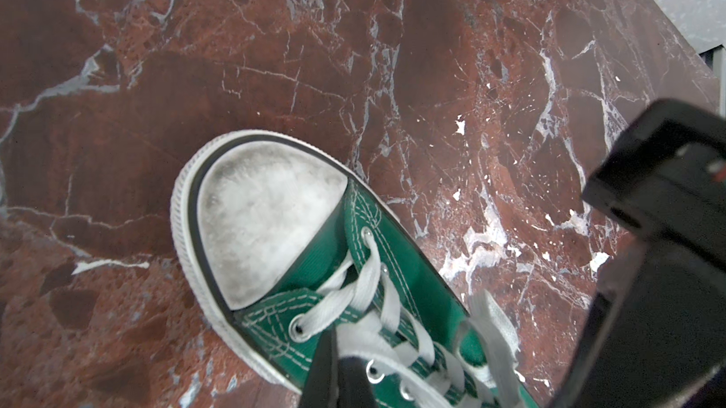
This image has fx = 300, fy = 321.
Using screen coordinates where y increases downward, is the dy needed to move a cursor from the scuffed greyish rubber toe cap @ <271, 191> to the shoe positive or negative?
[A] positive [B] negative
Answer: [A] positive
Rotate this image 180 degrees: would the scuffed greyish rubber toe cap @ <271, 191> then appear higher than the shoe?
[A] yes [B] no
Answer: [B] no
